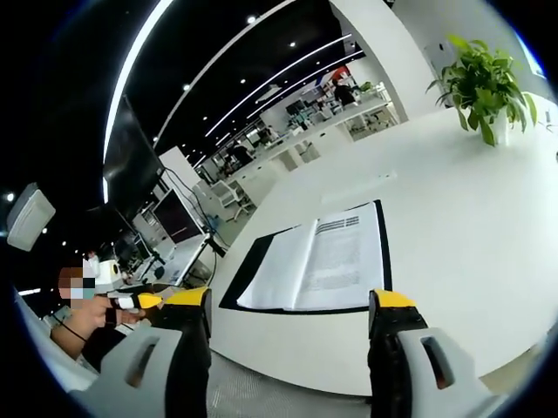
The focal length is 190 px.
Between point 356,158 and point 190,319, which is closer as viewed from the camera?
point 190,319

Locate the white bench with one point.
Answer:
(453, 200)

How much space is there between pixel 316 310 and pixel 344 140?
2567 mm

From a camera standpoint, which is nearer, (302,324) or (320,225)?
(302,324)

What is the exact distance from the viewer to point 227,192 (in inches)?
132.82

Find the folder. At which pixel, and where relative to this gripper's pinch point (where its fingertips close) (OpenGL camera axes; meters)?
(314,256), offset (0.063, -0.045, -0.313)

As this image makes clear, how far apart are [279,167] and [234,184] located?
1.005 meters

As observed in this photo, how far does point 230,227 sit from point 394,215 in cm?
335.7

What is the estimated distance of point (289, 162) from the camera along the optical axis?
3.473m

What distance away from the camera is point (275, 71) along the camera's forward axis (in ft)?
12.833

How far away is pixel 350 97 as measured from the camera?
3.599m

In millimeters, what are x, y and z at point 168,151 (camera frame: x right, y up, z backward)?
(-3126, 1618, -3954)

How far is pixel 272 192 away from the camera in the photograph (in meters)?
1.148

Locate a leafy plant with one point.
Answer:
(484,83)

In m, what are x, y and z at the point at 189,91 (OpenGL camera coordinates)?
(-1.758, 2.196, -2.451)

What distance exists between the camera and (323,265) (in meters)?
0.399

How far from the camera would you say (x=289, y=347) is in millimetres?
274

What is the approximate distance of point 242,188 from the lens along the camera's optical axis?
3162 millimetres

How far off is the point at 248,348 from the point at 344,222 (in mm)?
397

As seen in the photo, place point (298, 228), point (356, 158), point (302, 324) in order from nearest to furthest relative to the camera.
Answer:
point (302, 324) → point (298, 228) → point (356, 158)
